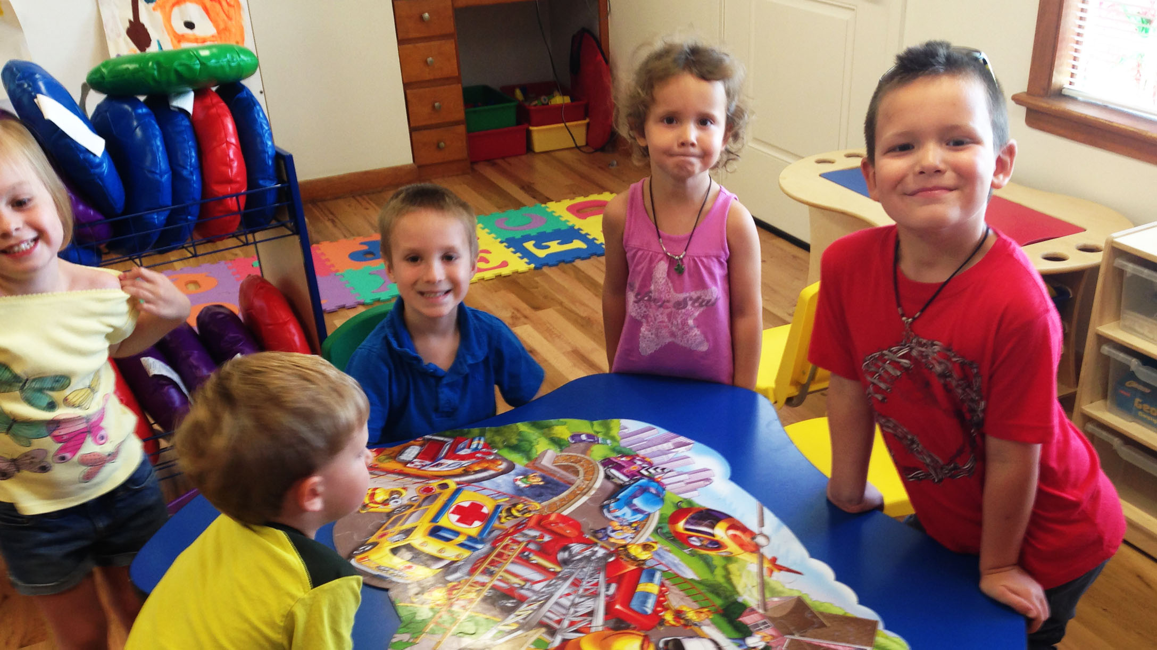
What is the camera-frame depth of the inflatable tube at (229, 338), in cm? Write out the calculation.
Opposite edges: (208, 305), (239, 354)
Actual size across the view ≈ 13.6 cm
Apparent size = √((239 − 208)² + (354 − 305)²) = 58 px
Focal length ≈ 890 px
Distance = focal length × actual size ÷ apparent size = 890 × 13.6 ÷ 58 = 208.7 cm
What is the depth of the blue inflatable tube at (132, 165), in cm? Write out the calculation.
Opposite edges: (123, 97), (148, 250)
Actual size across the view ≈ 30.2 cm
Apparent size = √((148 − 123)² + (250 − 97)²) = 155 px
Distance = focal length × actual size ÷ apparent size = 890 × 30.2 ÷ 155 = 173.4 cm
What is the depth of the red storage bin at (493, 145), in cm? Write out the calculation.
Opposite edges: (467, 148), (526, 139)
Actual size across the view ≈ 28.3 cm
Apparent size = √((526 − 467)² + (148 − 139)²) = 60 px
Distance = focal length × actual size ÷ apparent size = 890 × 28.3 ÷ 60 = 419.8 cm
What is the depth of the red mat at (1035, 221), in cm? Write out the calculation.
Opposite edges: (991, 196), (1083, 231)
Actual size across the view ≈ 21.9 cm
Apparent size = √((1083 − 991)² + (231 − 196)²) = 98 px
Distance = focal length × actual size ÷ apparent size = 890 × 21.9 ÷ 98 = 198.9 cm
